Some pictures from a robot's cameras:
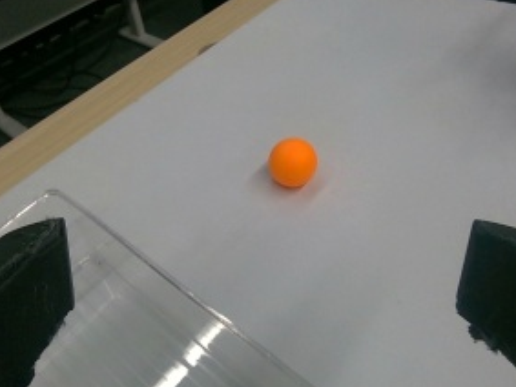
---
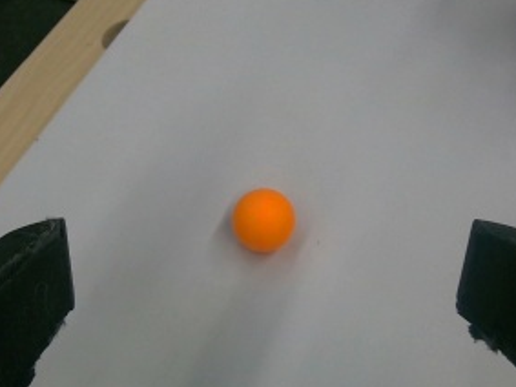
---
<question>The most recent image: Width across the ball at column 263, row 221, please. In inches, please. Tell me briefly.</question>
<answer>1.6 in, roughly.</answer>
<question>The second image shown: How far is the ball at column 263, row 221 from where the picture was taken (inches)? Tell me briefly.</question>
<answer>It's roughly 9.6 in from the lens.</answer>
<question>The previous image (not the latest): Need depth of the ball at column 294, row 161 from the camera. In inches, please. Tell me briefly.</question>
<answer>Estimated at 12.5 in.</answer>
